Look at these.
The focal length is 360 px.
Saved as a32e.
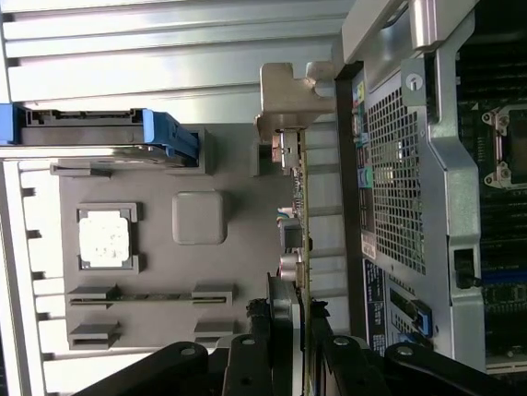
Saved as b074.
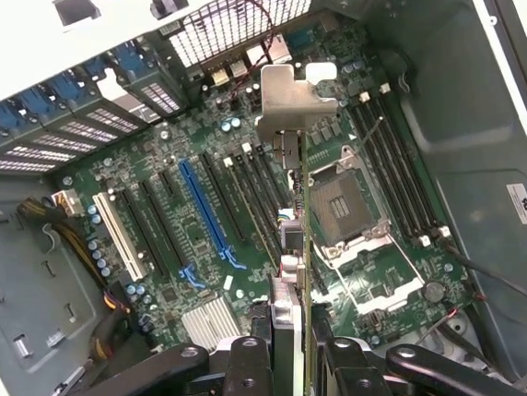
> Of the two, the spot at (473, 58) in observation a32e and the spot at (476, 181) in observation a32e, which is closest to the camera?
spot at (476, 181) in observation a32e
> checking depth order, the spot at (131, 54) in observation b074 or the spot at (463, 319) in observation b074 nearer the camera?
spot at (131, 54) in observation b074
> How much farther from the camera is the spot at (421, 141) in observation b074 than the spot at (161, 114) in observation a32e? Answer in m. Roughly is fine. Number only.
0.15
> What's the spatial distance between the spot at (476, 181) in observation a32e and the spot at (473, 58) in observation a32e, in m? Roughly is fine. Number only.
0.20
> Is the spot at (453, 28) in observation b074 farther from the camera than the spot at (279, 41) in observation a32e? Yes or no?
no
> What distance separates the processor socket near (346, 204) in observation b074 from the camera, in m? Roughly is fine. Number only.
0.34
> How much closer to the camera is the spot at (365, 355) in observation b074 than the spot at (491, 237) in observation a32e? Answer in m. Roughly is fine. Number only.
0.21
